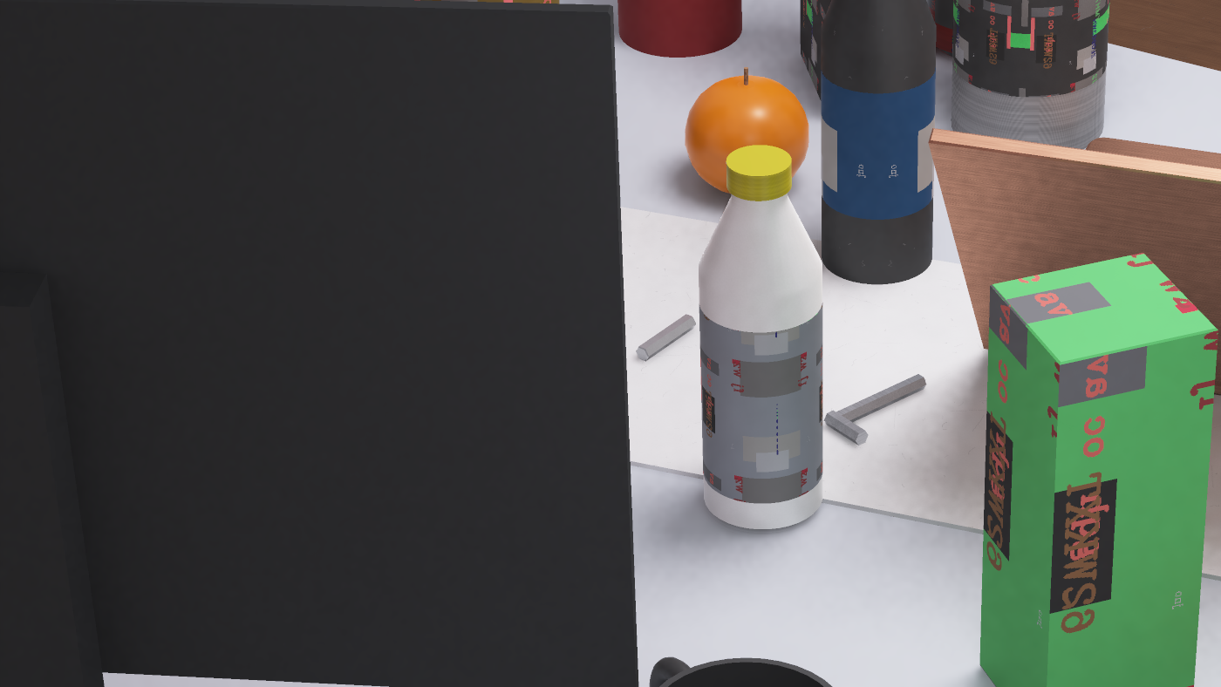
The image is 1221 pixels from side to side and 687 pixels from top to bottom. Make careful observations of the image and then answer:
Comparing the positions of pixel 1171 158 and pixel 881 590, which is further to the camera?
pixel 1171 158

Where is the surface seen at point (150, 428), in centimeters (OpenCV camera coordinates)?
(-18.2, 3.4, 135.6)

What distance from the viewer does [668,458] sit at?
5.576ft

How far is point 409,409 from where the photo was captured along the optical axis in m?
1.34

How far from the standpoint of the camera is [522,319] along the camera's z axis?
130.8cm

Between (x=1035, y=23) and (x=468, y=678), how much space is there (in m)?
0.66

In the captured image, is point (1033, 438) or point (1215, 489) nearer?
point (1033, 438)

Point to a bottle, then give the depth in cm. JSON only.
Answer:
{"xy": [761, 351], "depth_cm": 159.1}

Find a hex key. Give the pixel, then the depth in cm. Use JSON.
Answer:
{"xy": [870, 406], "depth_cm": 172.3}

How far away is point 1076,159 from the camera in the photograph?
1560 millimetres

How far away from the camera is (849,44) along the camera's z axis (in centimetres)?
176.7

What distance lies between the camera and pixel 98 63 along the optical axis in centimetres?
127.2

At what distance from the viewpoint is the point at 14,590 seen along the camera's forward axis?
137.4 cm

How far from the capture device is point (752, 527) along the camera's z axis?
1.64 metres

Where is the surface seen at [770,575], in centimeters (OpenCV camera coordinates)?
(7.5, 11.0, 161.6)

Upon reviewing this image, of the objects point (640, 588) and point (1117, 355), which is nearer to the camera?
point (1117, 355)

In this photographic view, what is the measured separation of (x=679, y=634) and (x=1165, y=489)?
0.25 meters

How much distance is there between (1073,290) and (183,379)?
1.231ft

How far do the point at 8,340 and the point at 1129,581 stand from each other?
0.49m
